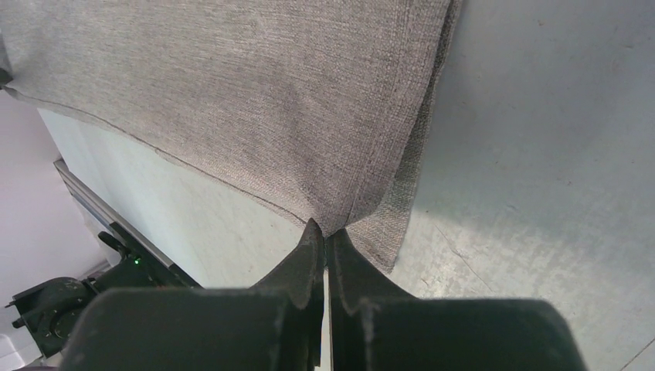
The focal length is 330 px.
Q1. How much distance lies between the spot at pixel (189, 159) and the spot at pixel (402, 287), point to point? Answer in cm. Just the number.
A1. 15.8

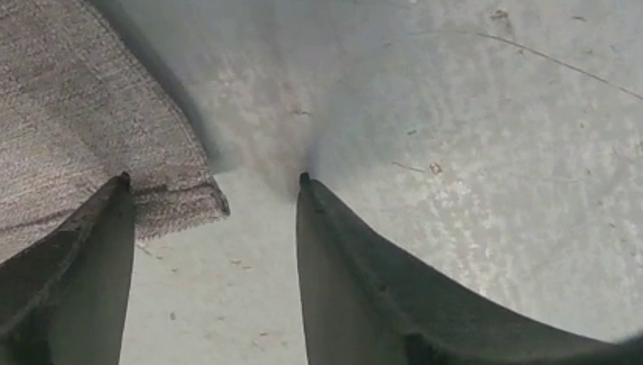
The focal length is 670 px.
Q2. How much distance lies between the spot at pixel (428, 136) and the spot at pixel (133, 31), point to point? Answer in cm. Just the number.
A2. 6.3

